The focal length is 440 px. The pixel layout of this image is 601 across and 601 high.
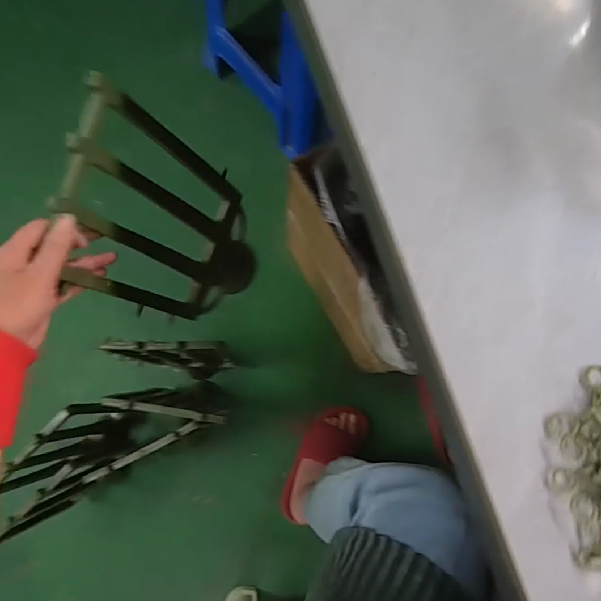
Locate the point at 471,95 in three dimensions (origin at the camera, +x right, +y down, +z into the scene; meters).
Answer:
(0.094, -0.115, 0.286)

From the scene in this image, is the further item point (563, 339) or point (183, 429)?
point (183, 429)

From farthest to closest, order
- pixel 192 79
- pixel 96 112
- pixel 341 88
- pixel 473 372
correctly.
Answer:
pixel 192 79 → pixel 96 112 → pixel 341 88 → pixel 473 372

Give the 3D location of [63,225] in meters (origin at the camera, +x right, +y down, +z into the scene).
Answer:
(-0.208, -0.064, 0.362)

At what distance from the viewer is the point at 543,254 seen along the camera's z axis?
0.881 feet

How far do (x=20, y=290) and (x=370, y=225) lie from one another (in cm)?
28.4

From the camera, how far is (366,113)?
27.9 centimetres

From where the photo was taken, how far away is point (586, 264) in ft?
0.87

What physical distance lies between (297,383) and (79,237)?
62.2 centimetres

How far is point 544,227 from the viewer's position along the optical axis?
0.888 feet

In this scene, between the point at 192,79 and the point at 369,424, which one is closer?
the point at 369,424

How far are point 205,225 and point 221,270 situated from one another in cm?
8.0

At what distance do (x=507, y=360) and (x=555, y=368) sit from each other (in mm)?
24

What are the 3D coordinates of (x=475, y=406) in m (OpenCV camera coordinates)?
(0.092, 0.060, 0.249)

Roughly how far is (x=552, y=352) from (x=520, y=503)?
0.271 ft

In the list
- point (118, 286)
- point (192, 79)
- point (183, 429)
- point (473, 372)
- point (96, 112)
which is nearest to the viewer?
point (473, 372)

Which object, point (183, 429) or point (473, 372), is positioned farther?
point (183, 429)

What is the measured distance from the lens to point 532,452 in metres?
0.24

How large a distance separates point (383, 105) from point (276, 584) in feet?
3.05

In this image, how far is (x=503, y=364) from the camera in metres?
0.26

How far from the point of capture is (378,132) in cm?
27.7

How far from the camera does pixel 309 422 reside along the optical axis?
0.93 m

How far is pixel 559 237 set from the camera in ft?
0.89
